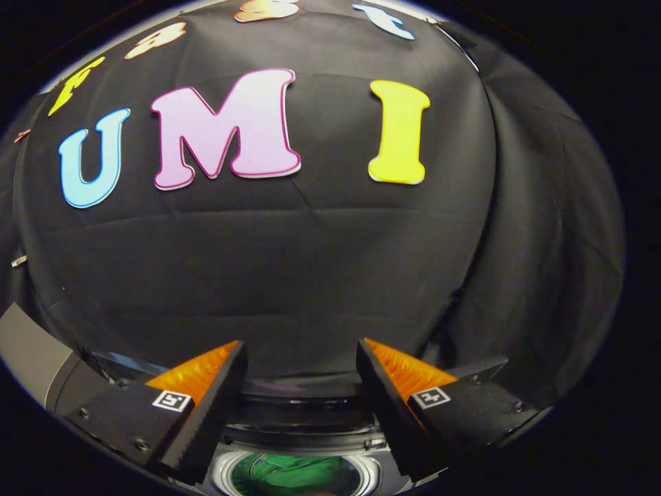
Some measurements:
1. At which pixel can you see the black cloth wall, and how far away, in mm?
(x=282, y=276), 568 mm
